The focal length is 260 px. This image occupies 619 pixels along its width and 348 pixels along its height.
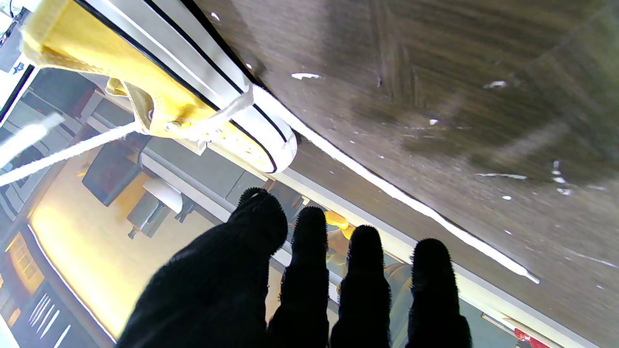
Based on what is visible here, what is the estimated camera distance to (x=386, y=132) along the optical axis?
0.15m

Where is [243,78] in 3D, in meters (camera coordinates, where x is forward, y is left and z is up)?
(0.186, 0.040, 0.077)

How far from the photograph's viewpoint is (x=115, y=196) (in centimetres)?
68.6

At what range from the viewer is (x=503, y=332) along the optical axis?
45.3 centimetres

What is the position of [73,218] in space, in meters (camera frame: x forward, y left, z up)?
(0.703, 0.610, -0.083)

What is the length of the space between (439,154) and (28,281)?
1.00 m

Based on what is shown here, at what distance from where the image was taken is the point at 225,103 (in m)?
0.19

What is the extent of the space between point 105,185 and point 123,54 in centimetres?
71.1

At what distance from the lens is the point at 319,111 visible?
7.18 inches

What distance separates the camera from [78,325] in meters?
0.61

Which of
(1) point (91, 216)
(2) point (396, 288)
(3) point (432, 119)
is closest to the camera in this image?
(3) point (432, 119)

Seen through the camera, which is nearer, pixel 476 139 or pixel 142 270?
pixel 476 139

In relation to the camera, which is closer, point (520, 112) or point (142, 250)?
point (520, 112)

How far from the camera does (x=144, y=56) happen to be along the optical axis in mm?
145

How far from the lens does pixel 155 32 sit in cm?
14.1

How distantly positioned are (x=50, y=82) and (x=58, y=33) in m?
1.14

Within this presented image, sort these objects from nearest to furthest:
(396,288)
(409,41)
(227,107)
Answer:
(409,41)
(227,107)
(396,288)

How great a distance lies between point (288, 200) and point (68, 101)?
2.802ft

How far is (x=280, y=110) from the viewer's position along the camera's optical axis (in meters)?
0.21

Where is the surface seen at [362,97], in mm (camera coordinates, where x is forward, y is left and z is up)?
(131, -31, 45)

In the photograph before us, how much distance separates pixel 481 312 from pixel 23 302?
3.506 ft

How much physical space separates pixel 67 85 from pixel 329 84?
113.5 centimetres
